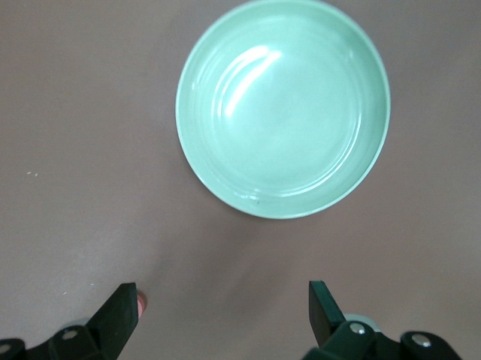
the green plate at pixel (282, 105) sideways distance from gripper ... right by 2.1 inches
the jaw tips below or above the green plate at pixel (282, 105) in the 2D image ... below
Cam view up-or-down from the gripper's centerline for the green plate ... up
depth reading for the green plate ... 11.3 inches
